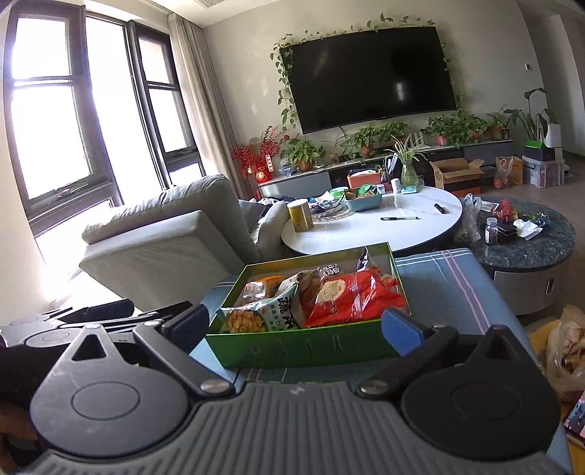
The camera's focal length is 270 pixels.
Find the depth of the surface at (207,88). A rough figure will do. Say it as you would aloud.
seven feet

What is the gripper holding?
The gripper doesn't appear to be holding anything.

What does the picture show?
A robot's gripper faces a table with a box of packets on it, in a bright living room with a sofa, tall windows, plants and a wall-mounted TV.

What distance separates the surface at (345,104) from the camera? A rough figure will do. Say it as you would aloud.
seven feet

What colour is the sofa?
The sofa is grey.

